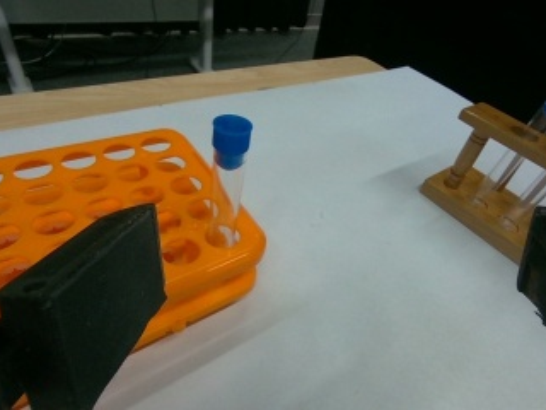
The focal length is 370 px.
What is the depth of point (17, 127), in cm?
32.6
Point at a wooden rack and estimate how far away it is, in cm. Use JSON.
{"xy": [449, 187], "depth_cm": 32.8}
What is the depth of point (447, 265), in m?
0.277
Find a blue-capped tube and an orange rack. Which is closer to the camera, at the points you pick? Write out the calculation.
Blue-capped tube: pixel (231, 125), depth: about 15.2 cm
Orange rack: pixel (24, 199), depth: about 18.6 cm
Compare the depths: 15.2 < 18.6
Closer to the camera: blue-capped tube
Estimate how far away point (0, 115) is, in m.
0.333
